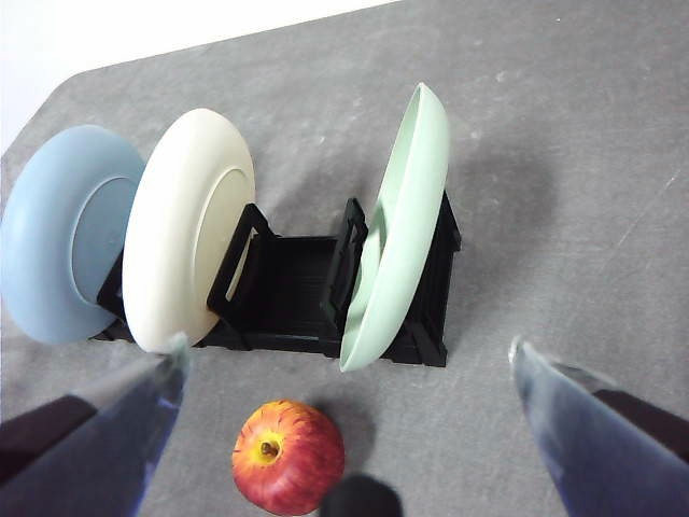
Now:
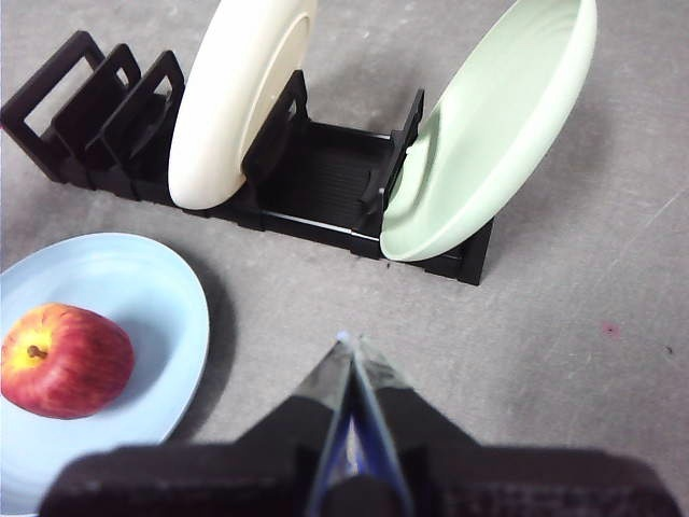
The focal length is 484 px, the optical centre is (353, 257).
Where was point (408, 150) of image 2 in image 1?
[364, 246]
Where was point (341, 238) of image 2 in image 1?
[312, 345]
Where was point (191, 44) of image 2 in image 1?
hidden
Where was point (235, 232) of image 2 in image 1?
[226, 355]
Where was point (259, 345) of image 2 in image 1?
hidden
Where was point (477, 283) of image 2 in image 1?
[443, 365]
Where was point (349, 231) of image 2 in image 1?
[316, 338]
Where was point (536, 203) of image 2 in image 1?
[489, 270]
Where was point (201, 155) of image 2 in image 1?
[151, 319]
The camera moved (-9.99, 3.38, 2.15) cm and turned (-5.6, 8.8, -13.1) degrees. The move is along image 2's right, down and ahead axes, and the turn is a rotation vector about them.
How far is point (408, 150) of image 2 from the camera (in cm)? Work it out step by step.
Same point in image 1: (364, 246)
Lens distortion: small
Without the rotation = (364, 246) rotated by (5.6, -8.8, 13.1) degrees = (297, 193)
Shift in x = 297 - 408 = -111 px
Pixels from centre = 297 - 353 = -56 px
Depth = (focal length * move right - pixels from centre * move ahead) / shift = (484 * (-9.99) - (-56) * 2.15) / (-111) = (-4835.16 - (-120.4)) / (-111) = -4714.76 / (-111) = 42.5 cm
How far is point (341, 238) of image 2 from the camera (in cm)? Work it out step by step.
Same point in image 1: (312, 345)
Lens distortion: small
Without the rotation = (312, 345) rotated by (5.6, -8.8, 13.1) degrees = (223, 279)
Shift in x = 223 - 341 = -118 px
Pixels from centre = 223 - 353 = -130 px
Depth = (focal length * move right - pixels from centre * move ahead) / shift = (484 * (-9.99) - (-130) * 2.15) / (-118) = (-4835.16 - (-279.5)) / (-118) = -4555.66 / (-118) = 38.6 cm
